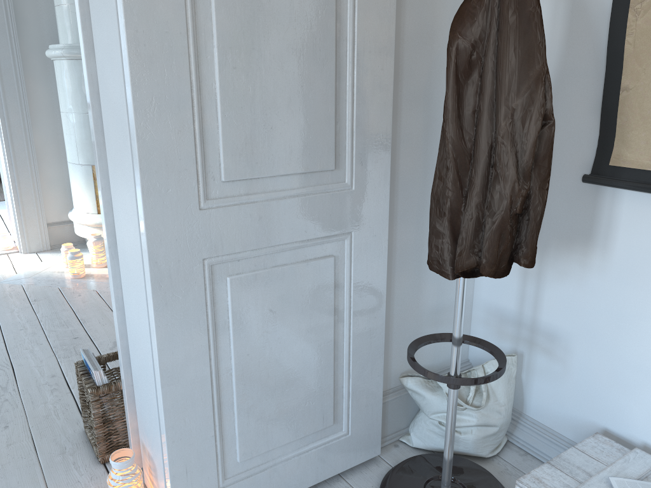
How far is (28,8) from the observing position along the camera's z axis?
3575 millimetres

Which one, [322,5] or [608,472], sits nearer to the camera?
[322,5]

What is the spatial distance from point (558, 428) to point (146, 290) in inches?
52.6

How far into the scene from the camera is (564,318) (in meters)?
1.69

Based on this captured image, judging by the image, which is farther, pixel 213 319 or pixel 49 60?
pixel 49 60

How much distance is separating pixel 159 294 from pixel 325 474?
2.61ft

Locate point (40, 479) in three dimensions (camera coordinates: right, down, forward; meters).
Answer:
(-0.86, 0.68, 1.70)

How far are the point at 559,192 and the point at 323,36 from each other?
826 millimetres

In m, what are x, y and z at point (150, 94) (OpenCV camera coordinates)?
(-0.34, -0.32, 1.11)

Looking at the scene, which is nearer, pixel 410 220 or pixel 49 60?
pixel 410 220

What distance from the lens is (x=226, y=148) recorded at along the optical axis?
4.04 ft

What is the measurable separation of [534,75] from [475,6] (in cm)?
18

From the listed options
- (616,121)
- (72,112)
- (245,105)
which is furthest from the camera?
(72,112)

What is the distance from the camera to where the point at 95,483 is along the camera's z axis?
1.69 m

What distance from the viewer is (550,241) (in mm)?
1685

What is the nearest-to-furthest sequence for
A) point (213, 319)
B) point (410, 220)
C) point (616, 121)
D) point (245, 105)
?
point (245, 105)
point (213, 319)
point (616, 121)
point (410, 220)

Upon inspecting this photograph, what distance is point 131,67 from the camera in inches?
42.5

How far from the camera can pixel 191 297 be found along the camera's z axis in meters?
1.27

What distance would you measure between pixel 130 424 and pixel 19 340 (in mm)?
1266

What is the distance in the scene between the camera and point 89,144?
349cm

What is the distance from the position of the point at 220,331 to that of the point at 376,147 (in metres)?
0.61

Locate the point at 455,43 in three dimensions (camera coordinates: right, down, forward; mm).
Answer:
(261, -424, 1132)

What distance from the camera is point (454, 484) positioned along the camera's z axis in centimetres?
163
